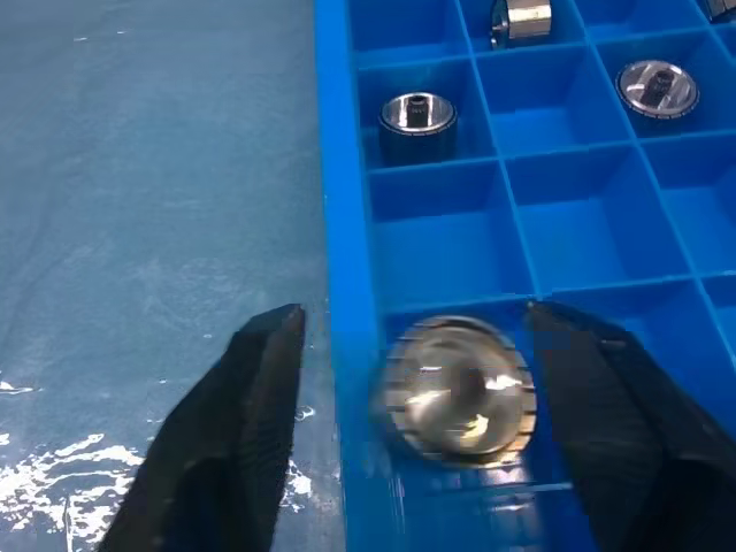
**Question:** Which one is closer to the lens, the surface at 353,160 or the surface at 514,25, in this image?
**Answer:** The surface at 353,160

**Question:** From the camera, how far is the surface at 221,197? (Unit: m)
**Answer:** Roughly 0.212 metres

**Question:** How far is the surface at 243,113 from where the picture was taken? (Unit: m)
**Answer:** Roughly 0.236 metres

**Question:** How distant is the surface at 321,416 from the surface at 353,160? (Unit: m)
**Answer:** Roughly 0.092 metres

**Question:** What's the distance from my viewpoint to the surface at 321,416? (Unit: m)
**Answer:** Roughly 0.164 metres

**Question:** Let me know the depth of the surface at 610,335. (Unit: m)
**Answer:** Roughly 0.083 metres

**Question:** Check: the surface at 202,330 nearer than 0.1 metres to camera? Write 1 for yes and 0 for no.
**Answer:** 0

